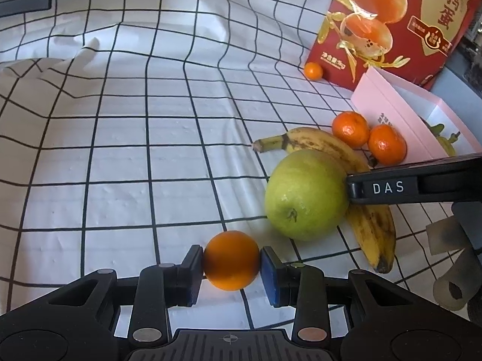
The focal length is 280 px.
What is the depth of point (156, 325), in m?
0.065
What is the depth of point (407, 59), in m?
0.347
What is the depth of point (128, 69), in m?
0.287
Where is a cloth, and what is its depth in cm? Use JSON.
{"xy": [94, 128], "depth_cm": 22.0}
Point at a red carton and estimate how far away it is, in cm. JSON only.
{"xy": [406, 0], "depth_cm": 28.0}
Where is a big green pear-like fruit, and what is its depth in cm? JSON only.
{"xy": [306, 193], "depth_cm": 15.9}
